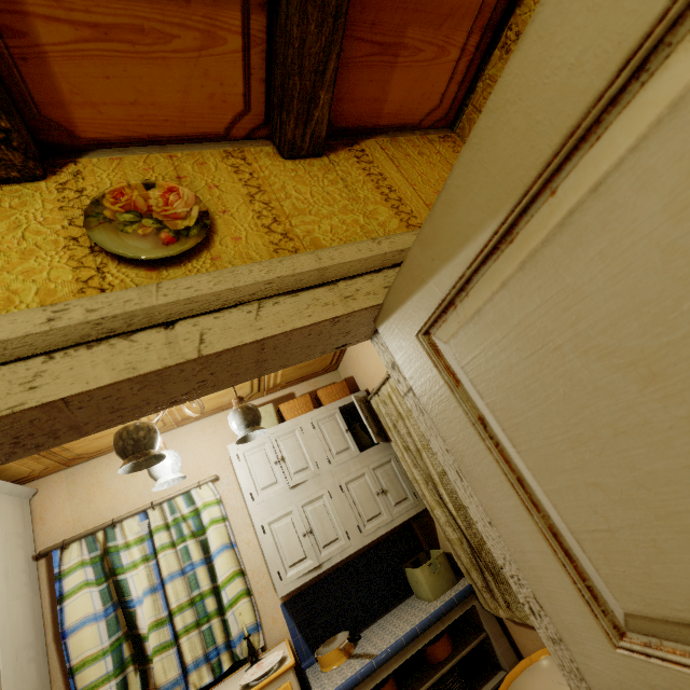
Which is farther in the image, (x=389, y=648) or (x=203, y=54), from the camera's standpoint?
(x=389, y=648)

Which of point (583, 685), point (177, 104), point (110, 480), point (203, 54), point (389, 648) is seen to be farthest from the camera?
point (110, 480)

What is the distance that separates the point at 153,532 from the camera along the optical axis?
2688mm

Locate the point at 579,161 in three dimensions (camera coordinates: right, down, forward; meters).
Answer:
(0.31, -0.25, 0.46)

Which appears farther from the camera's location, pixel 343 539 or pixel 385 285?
pixel 343 539

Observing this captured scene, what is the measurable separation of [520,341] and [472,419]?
25cm

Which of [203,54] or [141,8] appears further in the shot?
[203,54]

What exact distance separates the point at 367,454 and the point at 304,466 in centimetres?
55

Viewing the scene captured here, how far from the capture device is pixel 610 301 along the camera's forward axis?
458 millimetres

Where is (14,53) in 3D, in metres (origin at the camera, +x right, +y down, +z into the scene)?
(-0.78, -0.69, 0.81)

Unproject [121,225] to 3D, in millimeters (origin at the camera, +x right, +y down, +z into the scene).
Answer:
(-593, -316, 915)

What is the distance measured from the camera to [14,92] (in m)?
0.87

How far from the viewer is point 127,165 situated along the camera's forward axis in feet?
3.42

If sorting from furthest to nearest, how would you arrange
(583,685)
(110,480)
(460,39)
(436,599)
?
1. (110,480)
2. (436,599)
3. (460,39)
4. (583,685)

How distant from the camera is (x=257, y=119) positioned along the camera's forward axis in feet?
3.89

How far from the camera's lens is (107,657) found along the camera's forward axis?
2.33 meters

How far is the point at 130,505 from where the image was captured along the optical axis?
2801 millimetres

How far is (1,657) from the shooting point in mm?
1919

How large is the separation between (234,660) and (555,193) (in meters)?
3.32

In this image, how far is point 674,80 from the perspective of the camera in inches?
13.9

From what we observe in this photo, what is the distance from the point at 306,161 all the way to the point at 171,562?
2.95m

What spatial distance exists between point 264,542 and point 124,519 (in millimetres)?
1142

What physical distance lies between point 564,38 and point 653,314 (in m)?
0.35
